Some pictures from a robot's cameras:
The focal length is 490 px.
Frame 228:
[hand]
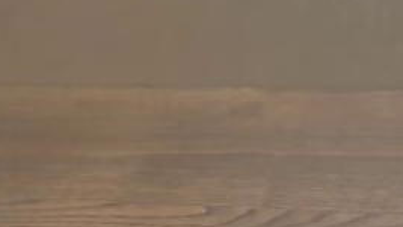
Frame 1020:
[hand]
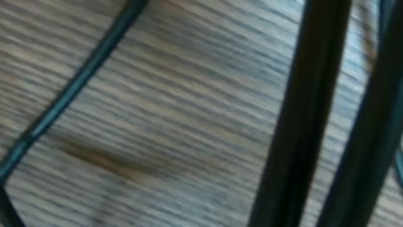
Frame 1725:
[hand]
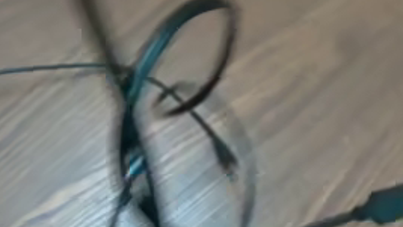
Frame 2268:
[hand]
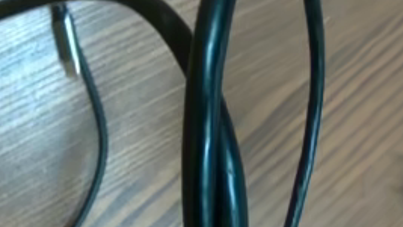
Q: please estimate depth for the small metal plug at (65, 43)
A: About 0.263 m.
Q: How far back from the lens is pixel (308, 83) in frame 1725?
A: Around 0.542 m.
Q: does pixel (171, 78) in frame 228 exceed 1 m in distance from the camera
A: No.
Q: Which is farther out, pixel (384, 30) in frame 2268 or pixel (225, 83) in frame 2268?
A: Pixel (384, 30) in frame 2268 is deeper.
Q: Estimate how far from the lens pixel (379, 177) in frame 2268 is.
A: Approximately 0.327 m.
